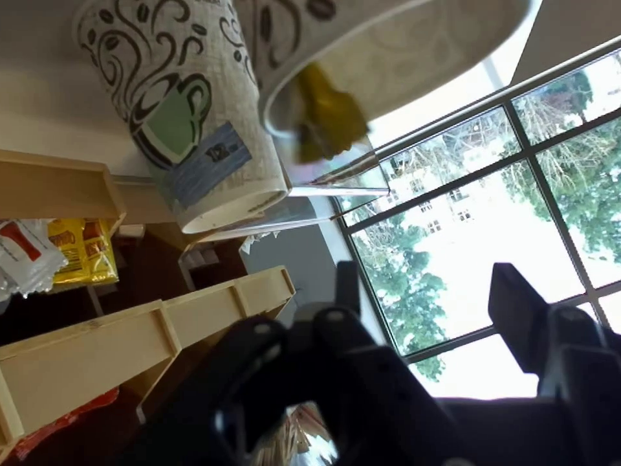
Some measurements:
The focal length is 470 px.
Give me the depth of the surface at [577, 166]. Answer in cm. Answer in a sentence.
In camera coordinates, the surface at [577, 166] has a depth of 264.0 cm.
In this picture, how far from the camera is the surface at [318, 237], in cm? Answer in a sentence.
The surface at [318, 237] is at a depth of 288.1 cm.
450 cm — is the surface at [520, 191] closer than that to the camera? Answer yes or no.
yes
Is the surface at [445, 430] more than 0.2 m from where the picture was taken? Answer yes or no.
no
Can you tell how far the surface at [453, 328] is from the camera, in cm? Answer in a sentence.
From where the picture was taken, the surface at [453, 328] is about 294.3 cm away.
